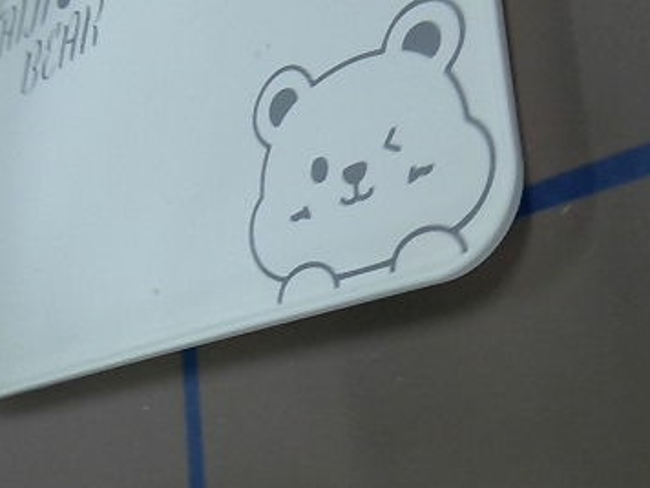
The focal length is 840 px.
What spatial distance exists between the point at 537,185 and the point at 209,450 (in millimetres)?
169

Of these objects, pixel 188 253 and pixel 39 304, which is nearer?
pixel 188 253

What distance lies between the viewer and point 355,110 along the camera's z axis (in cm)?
33.0

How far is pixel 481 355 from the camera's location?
0.276 metres

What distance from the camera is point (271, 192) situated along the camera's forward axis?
34.8 cm

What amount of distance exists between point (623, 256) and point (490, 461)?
76 millimetres

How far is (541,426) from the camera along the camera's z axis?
259 mm

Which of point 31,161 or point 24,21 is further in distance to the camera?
point 24,21

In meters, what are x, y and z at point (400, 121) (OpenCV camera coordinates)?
(0.028, -0.045, 0.315)

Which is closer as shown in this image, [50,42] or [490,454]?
[490,454]

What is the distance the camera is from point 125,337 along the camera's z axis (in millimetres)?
385

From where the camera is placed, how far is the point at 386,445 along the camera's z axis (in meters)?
0.291

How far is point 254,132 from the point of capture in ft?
1.186

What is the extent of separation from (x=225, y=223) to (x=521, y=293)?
5.51 inches

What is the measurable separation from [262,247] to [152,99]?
0.111 m

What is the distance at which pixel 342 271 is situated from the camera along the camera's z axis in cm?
31.6

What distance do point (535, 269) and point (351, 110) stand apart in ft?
0.335

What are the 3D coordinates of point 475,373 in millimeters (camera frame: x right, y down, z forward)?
(50, 43, 276)

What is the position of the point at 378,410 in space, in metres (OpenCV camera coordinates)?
(0.019, 0.059, 0.296)

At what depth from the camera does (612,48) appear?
27.4 centimetres

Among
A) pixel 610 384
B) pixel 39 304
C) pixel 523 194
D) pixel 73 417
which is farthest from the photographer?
pixel 39 304

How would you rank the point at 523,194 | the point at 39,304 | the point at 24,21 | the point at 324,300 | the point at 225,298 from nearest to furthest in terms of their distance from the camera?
the point at 523,194 → the point at 324,300 → the point at 225,298 → the point at 39,304 → the point at 24,21

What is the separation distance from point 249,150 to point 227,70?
0.043 meters
